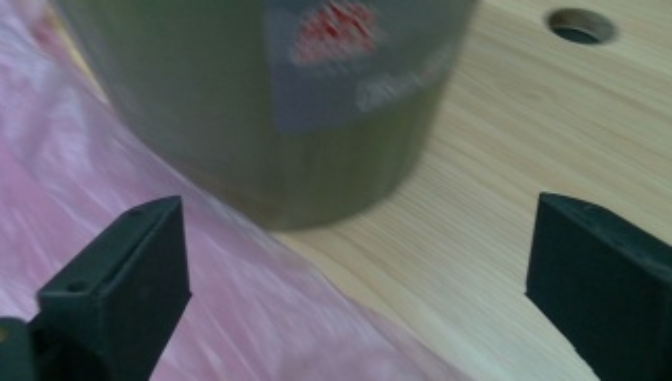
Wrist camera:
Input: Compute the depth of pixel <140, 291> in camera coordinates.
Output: Looks like 7.3 centimetres.
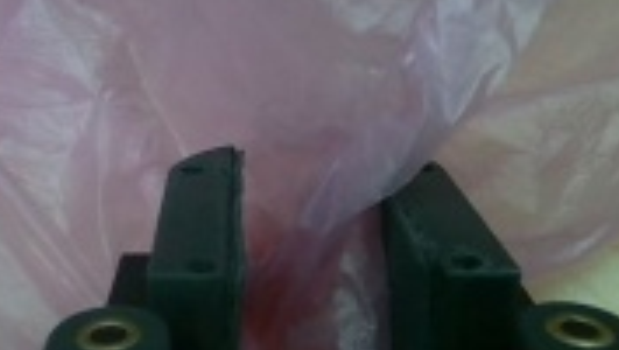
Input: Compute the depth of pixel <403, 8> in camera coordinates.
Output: Looks like 12.9 centimetres.
